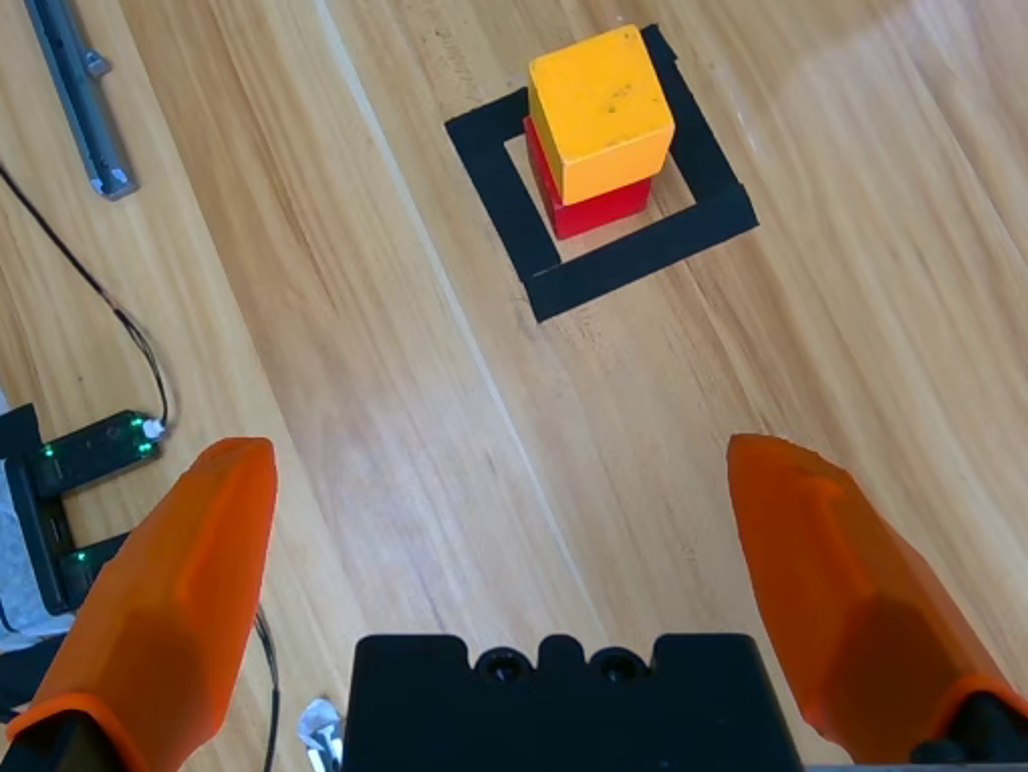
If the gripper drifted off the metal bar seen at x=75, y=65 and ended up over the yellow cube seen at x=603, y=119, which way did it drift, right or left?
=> Right.
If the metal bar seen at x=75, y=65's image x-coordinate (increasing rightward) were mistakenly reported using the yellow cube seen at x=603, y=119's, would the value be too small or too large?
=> Too large.
